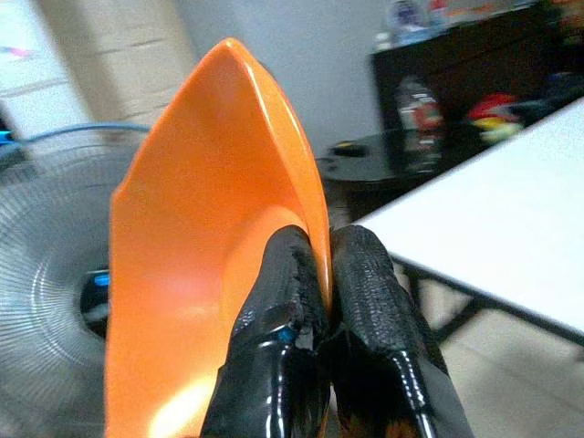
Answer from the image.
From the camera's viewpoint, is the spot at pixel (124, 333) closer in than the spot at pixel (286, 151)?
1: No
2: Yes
1
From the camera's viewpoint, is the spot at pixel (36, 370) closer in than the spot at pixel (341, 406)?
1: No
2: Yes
1
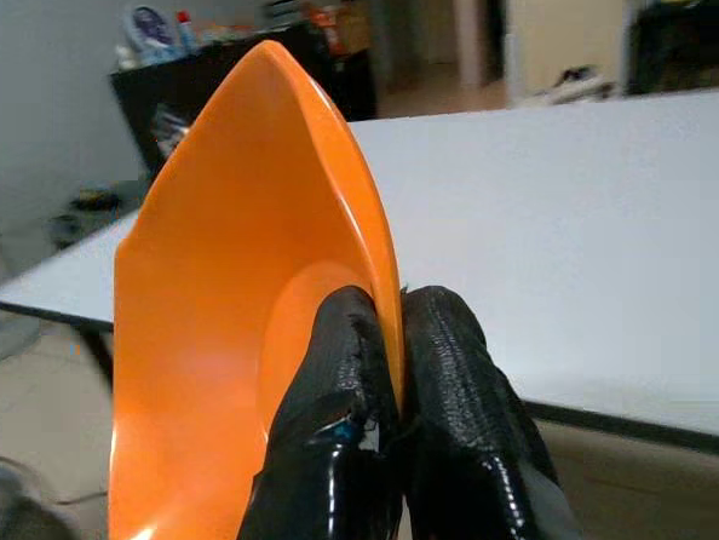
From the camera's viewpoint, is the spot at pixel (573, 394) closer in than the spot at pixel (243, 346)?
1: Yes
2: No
2
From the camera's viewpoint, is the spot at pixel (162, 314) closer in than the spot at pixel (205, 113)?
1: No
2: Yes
1
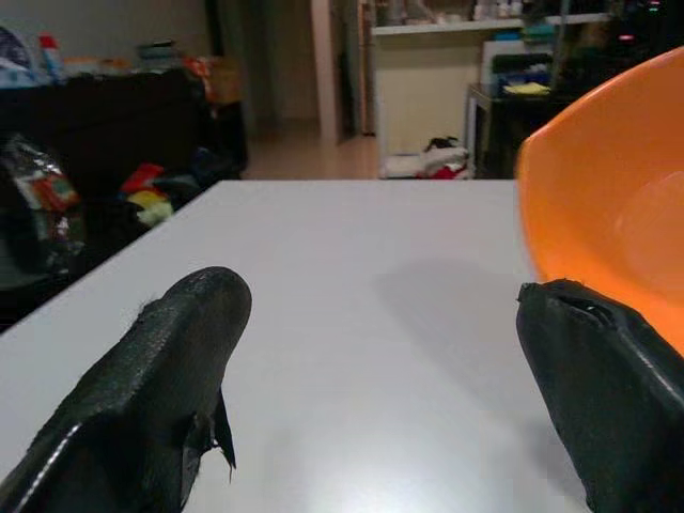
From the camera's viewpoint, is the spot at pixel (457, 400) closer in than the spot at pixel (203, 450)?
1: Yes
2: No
2
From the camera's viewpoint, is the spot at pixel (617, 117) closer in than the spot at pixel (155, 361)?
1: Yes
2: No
2
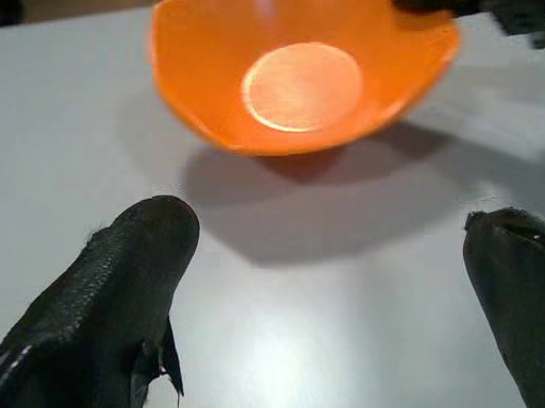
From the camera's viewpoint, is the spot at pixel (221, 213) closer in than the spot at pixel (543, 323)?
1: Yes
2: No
2
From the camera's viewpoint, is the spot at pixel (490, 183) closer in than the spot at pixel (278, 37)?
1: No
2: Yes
2
